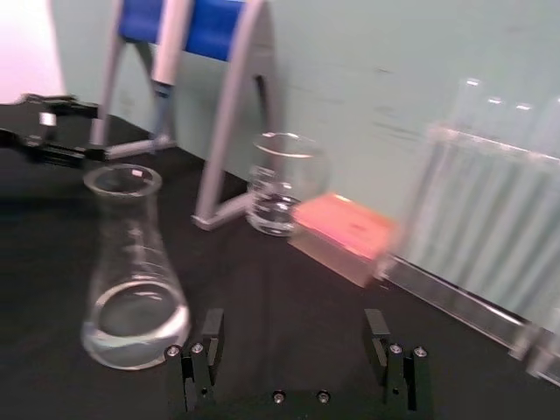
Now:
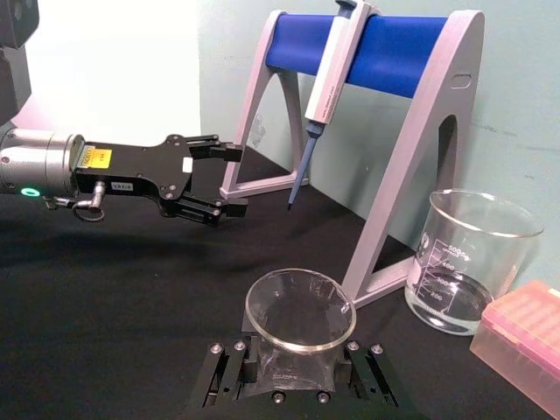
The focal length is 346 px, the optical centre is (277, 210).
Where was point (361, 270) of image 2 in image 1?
[207, 197]
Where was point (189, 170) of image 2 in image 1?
[50, 123]
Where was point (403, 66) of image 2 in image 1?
[223, 38]
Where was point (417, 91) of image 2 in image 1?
[232, 56]
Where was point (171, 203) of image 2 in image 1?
[35, 150]
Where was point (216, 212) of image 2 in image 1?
[79, 155]
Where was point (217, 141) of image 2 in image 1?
[76, 100]
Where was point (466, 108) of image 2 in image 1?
[272, 71]
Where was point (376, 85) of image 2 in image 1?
[206, 52]
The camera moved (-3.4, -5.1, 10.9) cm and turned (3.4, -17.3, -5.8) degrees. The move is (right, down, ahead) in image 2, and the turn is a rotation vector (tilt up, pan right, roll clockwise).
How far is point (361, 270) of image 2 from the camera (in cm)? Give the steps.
Match in image 1: (207, 197)
Lens distortion: small
Without the rotation = (207, 197) rotated by (-3.4, 17.3, 5.8) degrees = (313, 216)
Shift in y = 216 - 270 = -54 px
Pixels from centre = 216 - 210 = 6 px
Depth = (focal length · move down - pixels from centre · move ahead) / shift = (346 · (-5.1) - 6 · 10.9) / (-54) = (-1764.6 - 65.4) / (-54) = -1830 / (-54) = 33.9 cm
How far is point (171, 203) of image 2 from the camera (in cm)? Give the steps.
Match in image 1: (35, 150)
Lens distortion: small
Without the rotation = (35, 150) rotated by (-3.4, 17.3, 5.8) degrees = (173, 162)
Shift in y = 162 - 203 = -41 px
Pixels from centre = 162 - 210 = -48 px
Depth = (focal length · move down - pixels from centre · move ahead) / shift = (346 · (-5.1) - (-48) · 10.9) / (-41) = (-1764.6 - (-523.2)) / (-41) = -1241.4 / (-41) = 30.3 cm
